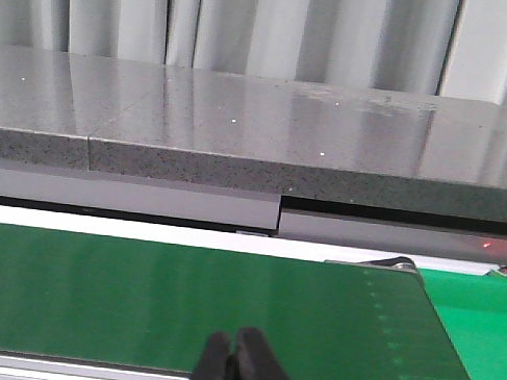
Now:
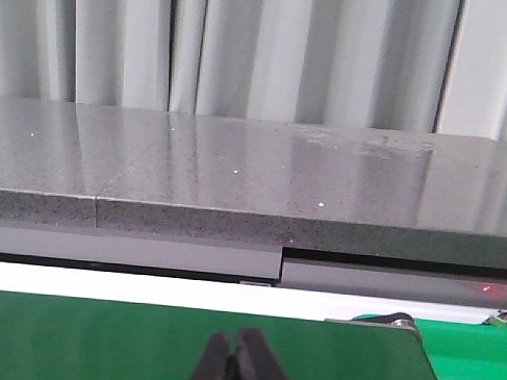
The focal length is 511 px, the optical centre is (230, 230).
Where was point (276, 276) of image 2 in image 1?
[274, 226]
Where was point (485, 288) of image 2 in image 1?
[486, 245]
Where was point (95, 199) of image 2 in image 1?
[87, 139]
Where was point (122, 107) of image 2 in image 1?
[117, 59]
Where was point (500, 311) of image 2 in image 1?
[500, 266]
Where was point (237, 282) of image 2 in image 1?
[234, 231]
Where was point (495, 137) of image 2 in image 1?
[498, 102]
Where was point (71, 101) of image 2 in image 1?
[64, 51]
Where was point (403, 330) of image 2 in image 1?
[404, 273]
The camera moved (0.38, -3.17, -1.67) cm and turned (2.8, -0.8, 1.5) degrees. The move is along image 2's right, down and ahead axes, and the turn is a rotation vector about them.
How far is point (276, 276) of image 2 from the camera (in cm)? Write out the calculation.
Same point in image 1: (274, 226)
Lens distortion: small
Corrected for the turn = (274, 226) rotated by (-2.8, 0.8, -1.5) degrees = (281, 250)
Parallax in y = 250 − 276 = -26 px
Pixels from centre = 250 − 230 = 20 px
Depth = (focal length × move down − pixels from centre × move ahead) ÷ parallax = (511 × (-3.17) − 20 × (-1.67)) ÷ (-26) = (-1619.87 − (-33.4)) ÷ (-26) = -1586.47 ÷ (-26) = 61.0 cm
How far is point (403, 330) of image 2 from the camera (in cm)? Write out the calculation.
Same point in image 1: (404, 273)
Lens distortion: small
Corrected for the turn = (404, 273) rotated by (-2.8, 0.8, -1.5) degrees = (414, 294)
Parallax in y = 294 − 330 = -36 px
Pixels from centre = 294 − 230 = 64 px
Depth = (focal length × move down − pixels from centre × move ahead) ÷ parallax = (511 × (-3.17) − 64 × (-1.67)) ÷ (-36) = (-1619.87 − (-106.88)) ÷ (-36) = -1512.99 ÷ (-36) = 42.0 cm
